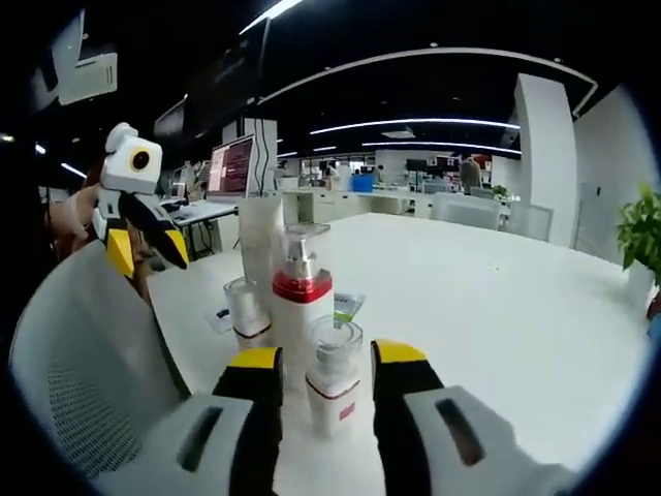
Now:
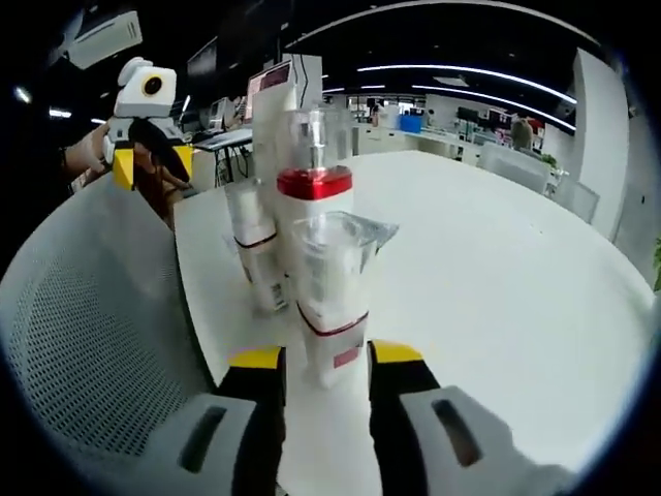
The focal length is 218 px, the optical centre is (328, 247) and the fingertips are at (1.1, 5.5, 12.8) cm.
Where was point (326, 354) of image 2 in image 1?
[331, 412]
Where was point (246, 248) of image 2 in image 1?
[247, 338]
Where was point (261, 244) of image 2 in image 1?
[260, 334]
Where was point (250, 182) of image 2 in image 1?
[245, 282]
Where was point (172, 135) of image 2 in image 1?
[161, 217]
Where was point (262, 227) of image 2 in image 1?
[260, 321]
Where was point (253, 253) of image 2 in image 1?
[254, 342]
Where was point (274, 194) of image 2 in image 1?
[269, 295]
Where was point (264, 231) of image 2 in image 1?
[261, 324]
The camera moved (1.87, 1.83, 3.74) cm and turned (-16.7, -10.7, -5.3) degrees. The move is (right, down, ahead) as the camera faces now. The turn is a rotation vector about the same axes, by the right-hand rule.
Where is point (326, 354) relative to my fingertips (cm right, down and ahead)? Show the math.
In image 1: (331, 412)
Lens distortion: too large to triangulate
Depth ~ 10.7 cm
Right of the camera ~ -0.1 cm
Down from the camera ~ 5.7 cm
Offset = (right, down, depth) - fingertips = (-0.1, 5.7, 10.7) - (1.1, 5.5, 12.8) = (-1.2, 0.2, -2.1) cm
Between the fingers? yes
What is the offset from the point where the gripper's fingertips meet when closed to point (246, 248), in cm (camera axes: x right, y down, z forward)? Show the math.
In image 1: (247, 338)
Lens distortion: too large to triangulate
Depth ~ 14.2 cm
Right of the camera ~ -5.6 cm
Down from the camera ~ 0.1 cm
Offset = (right, down, depth) - fingertips = (-5.6, 0.1, 14.2) - (1.1, 5.5, 12.8) = (-6.7, -5.4, 1.4) cm
Between the fingers? no
